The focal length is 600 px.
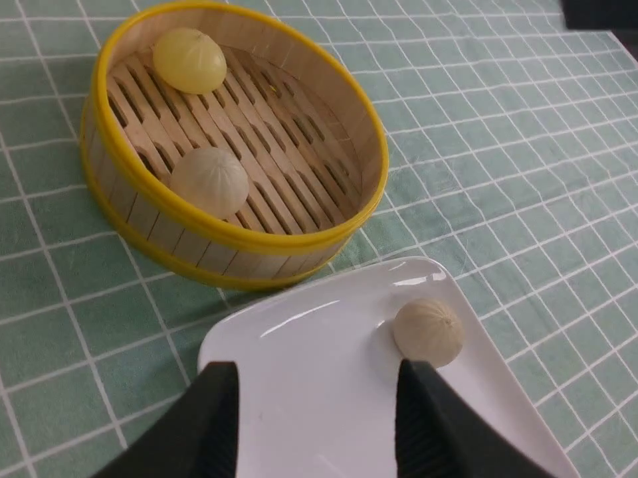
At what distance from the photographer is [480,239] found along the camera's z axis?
55.2cm

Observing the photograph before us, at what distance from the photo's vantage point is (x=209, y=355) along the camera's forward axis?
0.35 m

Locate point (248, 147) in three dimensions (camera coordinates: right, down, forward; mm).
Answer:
(-54, -70, 455)

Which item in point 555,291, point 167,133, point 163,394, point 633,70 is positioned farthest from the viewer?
point 633,70

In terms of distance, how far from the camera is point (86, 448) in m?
0.31

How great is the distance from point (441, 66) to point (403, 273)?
328 millimetres

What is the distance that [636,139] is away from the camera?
80.5cm

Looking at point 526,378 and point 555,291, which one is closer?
point 526,378

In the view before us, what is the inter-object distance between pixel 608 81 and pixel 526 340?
20.88 inches

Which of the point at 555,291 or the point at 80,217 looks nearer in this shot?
the point at 80,217

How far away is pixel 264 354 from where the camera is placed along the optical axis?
38.3 cm

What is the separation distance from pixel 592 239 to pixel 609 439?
0.22m

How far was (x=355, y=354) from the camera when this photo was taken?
0.41 metres

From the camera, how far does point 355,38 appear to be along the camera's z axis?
650 millimetres

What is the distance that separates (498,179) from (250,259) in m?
0.34

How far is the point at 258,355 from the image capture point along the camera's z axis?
1.245ft

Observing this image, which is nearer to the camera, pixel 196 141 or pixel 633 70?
pixel 196 141

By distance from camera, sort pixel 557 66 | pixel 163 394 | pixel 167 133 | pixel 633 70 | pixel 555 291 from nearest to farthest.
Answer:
pixel 163 394 → pixel 167 133 → pixel 555 291 → pixel 557 66 → pixel 633 70

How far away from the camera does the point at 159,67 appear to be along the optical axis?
1.436ft

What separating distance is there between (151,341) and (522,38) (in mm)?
687

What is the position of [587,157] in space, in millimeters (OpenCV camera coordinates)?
(315, -96, 722)

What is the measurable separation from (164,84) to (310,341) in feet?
0.71

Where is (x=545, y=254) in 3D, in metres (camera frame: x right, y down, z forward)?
(0.215, 0.015, 0.581)
